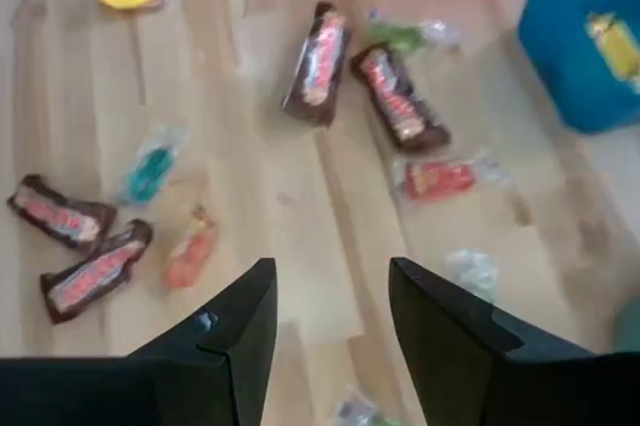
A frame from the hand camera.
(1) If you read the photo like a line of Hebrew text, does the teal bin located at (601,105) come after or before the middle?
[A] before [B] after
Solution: A
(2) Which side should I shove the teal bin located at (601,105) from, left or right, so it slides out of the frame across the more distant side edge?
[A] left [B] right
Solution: B
